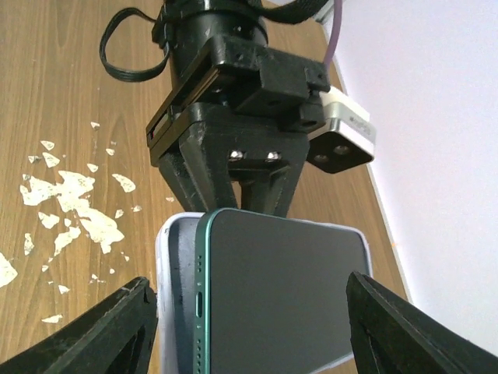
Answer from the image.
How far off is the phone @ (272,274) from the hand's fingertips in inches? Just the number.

1.2

